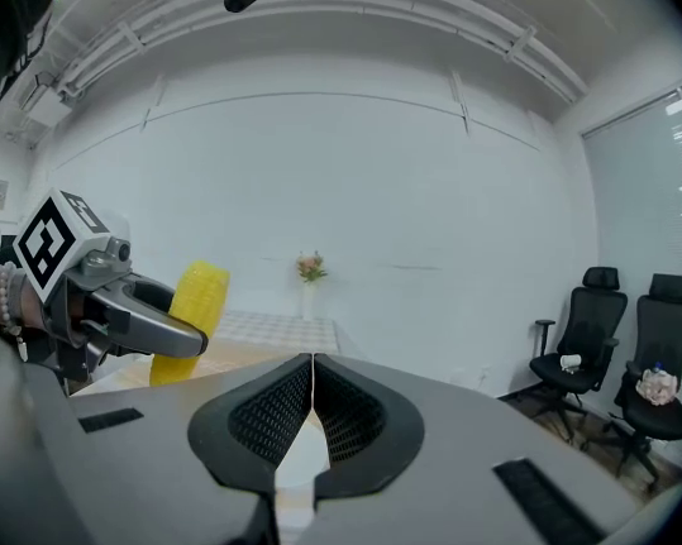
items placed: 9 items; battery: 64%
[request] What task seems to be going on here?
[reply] Picking up or moving a corn cob with a gripper
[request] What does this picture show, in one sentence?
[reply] A wide-angle gripper view of a white room where another hand-held gripper holds a yellow corn cob, with a vase of flowers on a table and two black office chairs in the background.
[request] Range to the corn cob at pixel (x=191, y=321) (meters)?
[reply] Looks like 0.135 m.
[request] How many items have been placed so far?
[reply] 9 items
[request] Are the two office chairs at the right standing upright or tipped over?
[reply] Standing upright
